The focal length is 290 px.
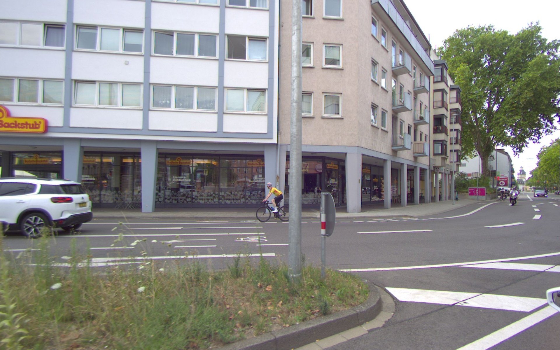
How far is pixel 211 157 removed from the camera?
2137 centimetres

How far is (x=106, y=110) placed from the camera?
1496cm

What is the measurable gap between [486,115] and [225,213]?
54115 millimetres

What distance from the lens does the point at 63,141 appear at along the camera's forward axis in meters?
15.1

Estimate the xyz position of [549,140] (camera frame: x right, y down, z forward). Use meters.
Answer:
(68.58, -9.07, 73.59)

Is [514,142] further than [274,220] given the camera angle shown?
Yes

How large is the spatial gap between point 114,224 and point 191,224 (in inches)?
107

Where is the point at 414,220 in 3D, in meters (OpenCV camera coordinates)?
(5.76, 1.83, 12.44)

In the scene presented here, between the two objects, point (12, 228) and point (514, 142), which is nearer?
point (12, 228)

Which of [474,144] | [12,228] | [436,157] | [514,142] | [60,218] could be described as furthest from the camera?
[514,142]

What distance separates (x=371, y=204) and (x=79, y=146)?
64.5ft

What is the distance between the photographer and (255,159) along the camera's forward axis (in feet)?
62.5

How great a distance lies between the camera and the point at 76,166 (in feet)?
49.6

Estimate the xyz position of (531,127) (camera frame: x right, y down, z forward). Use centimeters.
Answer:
(3755, -725, 4318)

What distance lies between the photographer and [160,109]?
49.9 feet

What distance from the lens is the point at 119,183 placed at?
20.2 m

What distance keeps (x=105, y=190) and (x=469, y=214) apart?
18.2 metres

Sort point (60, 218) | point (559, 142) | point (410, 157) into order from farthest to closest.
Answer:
point (559, 142) > point (410, 157) > point (60, 218)

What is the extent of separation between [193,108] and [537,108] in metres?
49.0

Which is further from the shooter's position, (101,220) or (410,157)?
(410,157)

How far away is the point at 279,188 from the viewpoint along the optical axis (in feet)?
43.2

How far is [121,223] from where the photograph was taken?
10.6 meters

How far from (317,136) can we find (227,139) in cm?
510
